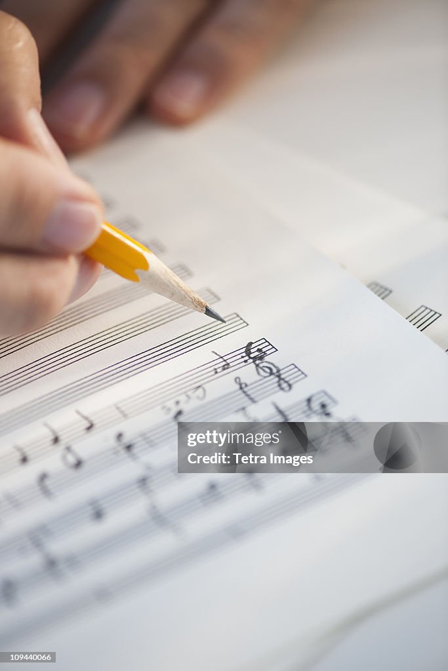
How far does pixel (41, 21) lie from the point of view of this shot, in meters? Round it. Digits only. 0.36
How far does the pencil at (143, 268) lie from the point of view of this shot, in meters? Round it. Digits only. 0.24
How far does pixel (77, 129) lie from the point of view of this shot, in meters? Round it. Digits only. 0.34
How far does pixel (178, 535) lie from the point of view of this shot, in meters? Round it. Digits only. 0.22
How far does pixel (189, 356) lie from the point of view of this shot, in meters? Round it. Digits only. 0.25
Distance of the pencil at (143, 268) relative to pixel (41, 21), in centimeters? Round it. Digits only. 17
